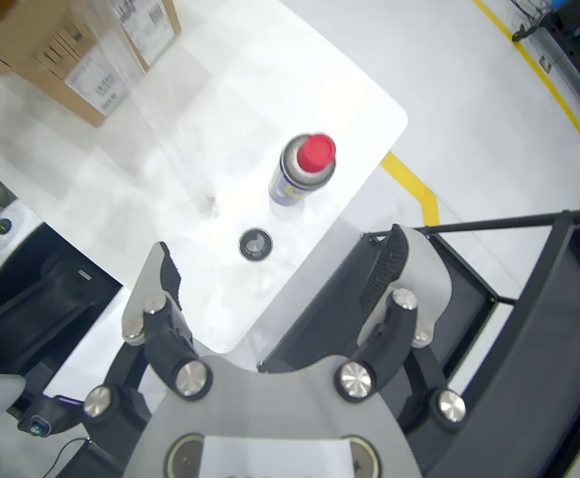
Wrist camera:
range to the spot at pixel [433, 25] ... 120.3 centimeters
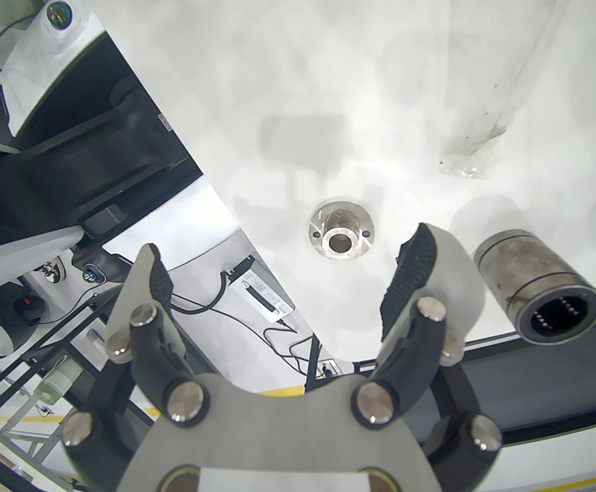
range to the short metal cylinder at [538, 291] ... 14.6 centimeters
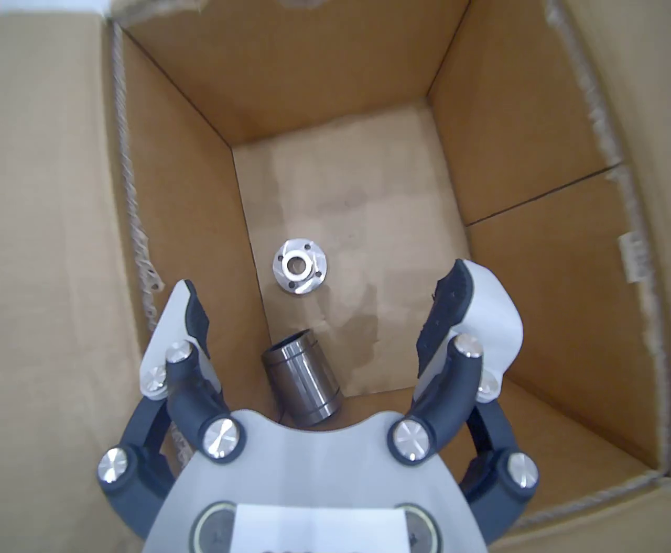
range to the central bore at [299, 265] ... 25.3 centimeters
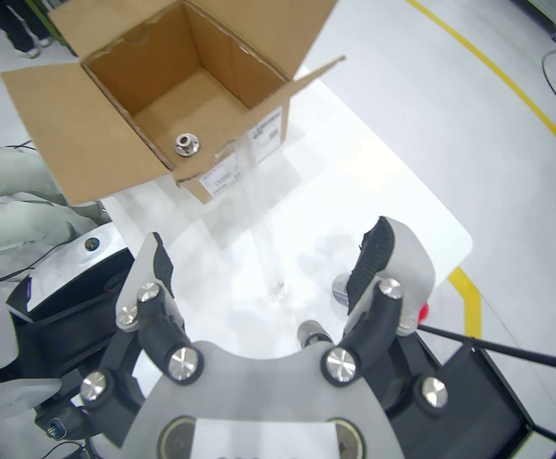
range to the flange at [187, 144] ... 45.0 centimeters
